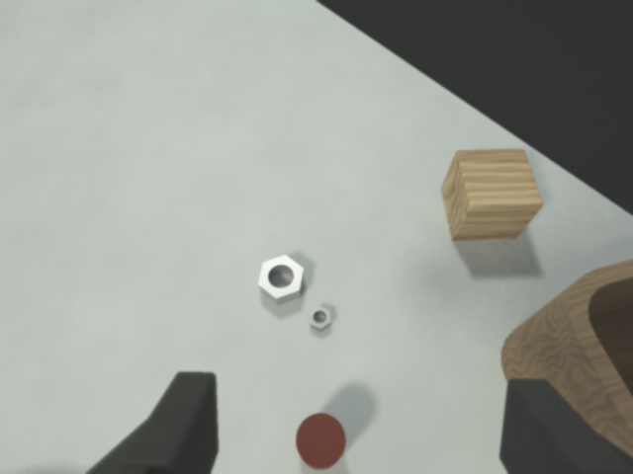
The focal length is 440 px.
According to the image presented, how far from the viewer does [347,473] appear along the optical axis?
233mm

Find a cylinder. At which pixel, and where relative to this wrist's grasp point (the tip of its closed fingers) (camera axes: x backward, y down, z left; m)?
[320,440], offset (-0.102, 0.053, 0.009)

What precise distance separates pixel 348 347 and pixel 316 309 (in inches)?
1.16

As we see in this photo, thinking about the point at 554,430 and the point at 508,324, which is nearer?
the point at 554,430

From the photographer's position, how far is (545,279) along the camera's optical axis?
0.945ft

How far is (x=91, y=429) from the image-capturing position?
0.801 ft

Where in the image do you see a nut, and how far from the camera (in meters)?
(316, 312), 0.273 meters

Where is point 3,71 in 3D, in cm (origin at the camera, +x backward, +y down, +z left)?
(-38.6, -14.5, 27.4)

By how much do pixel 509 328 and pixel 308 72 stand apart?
0.862 feet

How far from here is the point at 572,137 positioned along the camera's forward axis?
4.180 feet

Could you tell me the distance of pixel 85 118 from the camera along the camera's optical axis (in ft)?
1.178

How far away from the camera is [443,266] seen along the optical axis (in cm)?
29.3

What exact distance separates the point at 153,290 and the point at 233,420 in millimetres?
98

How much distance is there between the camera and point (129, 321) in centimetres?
27.4

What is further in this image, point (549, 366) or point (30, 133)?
point (30, 133)

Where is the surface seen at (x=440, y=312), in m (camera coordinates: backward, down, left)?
(-0.277, 0.048, -0.078)

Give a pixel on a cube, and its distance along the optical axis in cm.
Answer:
(490, 195), 26.8 cm

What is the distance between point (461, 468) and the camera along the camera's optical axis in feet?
0.769

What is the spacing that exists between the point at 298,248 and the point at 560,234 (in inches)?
7.14

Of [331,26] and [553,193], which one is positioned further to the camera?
[331,26]
